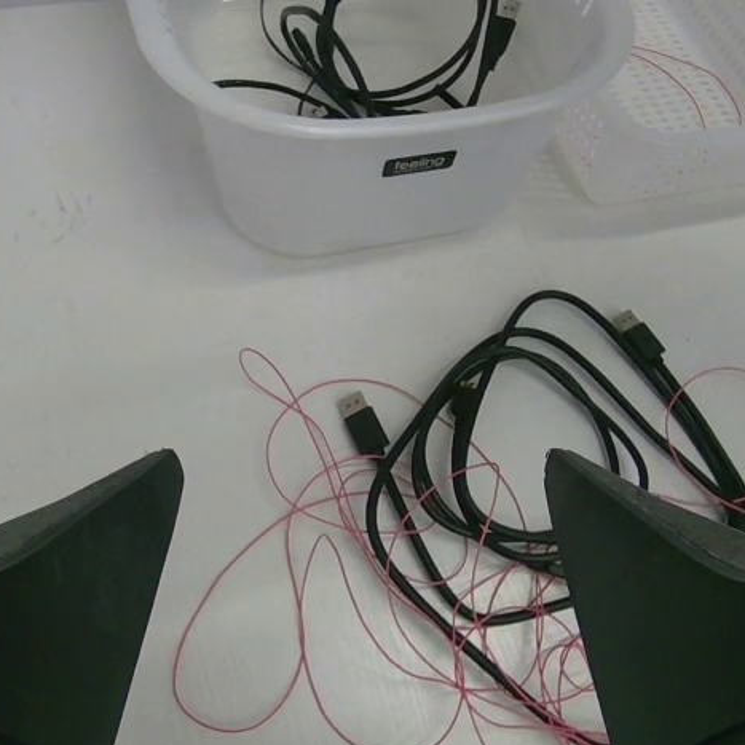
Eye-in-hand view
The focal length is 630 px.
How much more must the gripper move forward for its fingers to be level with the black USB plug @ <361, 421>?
152 millimeters
